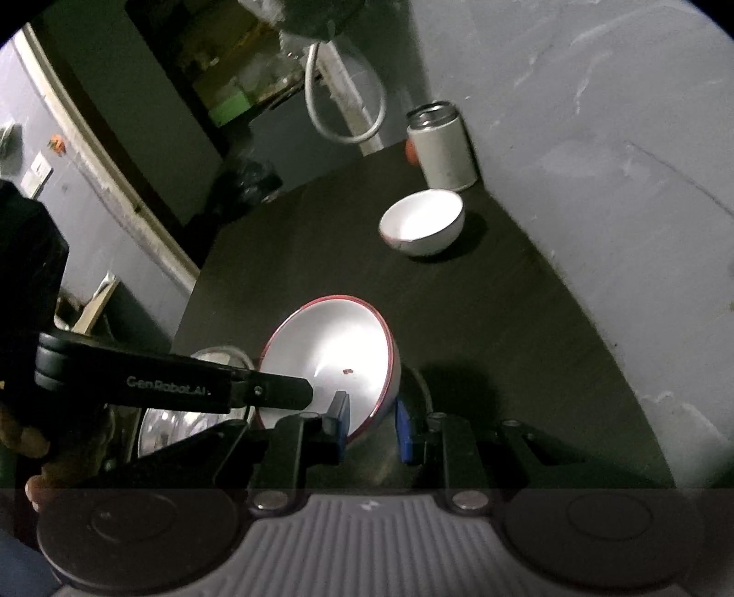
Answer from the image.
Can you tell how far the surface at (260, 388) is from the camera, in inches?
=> 5.8 inches
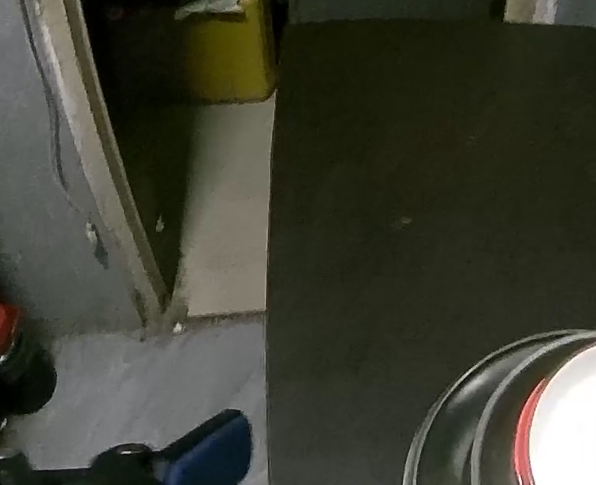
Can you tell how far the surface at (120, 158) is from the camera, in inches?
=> 41.4 inches
